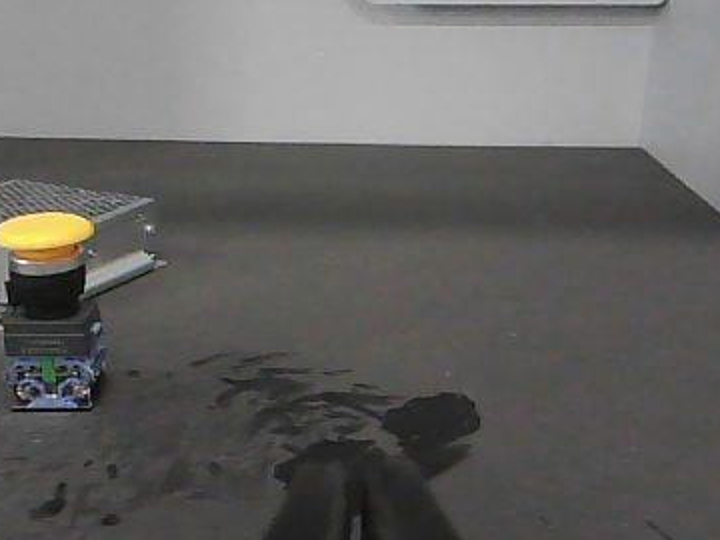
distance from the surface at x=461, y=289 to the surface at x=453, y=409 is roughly 15 cm
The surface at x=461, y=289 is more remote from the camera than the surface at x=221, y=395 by 13 cm.
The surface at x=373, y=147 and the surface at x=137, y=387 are 55 cm apart.
